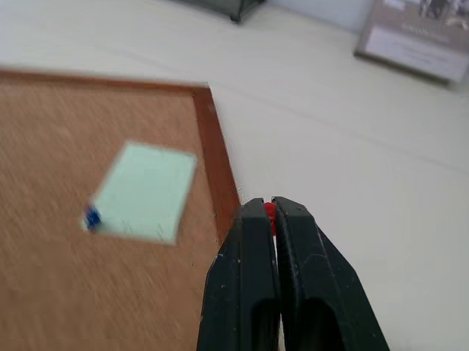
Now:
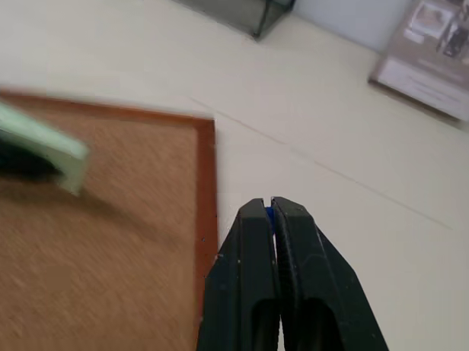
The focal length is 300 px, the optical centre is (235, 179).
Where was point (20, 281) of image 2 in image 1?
out of view
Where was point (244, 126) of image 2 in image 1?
[240, 95]
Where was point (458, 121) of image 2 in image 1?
[449, 84]
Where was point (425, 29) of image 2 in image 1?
out of view
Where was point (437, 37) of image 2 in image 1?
[417, 2]
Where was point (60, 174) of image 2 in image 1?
moved
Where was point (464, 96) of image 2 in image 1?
[452, 56]
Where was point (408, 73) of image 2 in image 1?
[393, 40]
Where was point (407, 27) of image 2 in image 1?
out of view
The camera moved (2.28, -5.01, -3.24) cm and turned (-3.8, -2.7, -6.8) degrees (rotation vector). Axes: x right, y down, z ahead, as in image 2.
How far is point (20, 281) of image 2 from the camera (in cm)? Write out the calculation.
In image 1: out of view, so can't triangulate
Depth ≈ 18.6 cm
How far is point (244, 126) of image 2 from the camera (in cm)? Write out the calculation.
In image 1: (240, 95)
Lens distortion: small
Without the rotation = (240, 95) rotated by (3.8, 2.7, 6.8) degrees = (266, 75)
Disparity in y = 75 - 126 = -51 px
Pixels from centre = 75 - 179 = -104 px
Depth = (focal length * move down - pixels from centre * move ahead) / disparity = (300 * (-5.01) - (-104) * (-3.24)) / (-51) = (-1503 - 336.96) / (-51) = -1839.96 / (-51) = 36.1 cm
